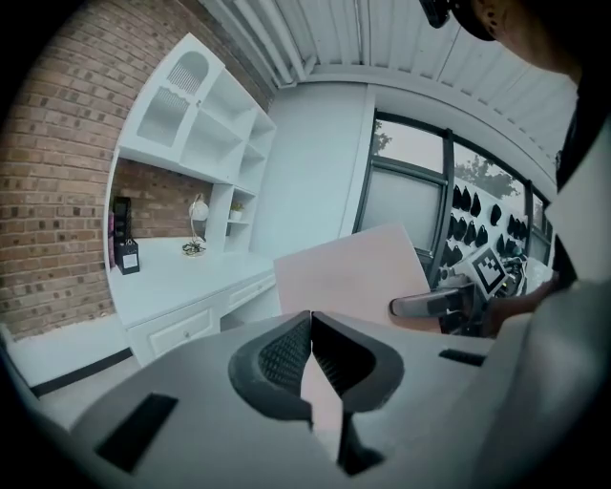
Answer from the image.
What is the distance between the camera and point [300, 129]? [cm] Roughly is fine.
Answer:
Approx. 118 cm.
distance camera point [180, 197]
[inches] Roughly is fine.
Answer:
Approx. 31 in.
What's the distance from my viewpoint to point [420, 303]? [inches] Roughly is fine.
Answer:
Approx. 6 in.
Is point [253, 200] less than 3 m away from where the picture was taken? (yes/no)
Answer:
Yes.
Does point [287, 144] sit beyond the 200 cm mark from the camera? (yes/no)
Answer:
No.
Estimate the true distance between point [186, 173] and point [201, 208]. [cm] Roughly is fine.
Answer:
Approx. 25 cm.
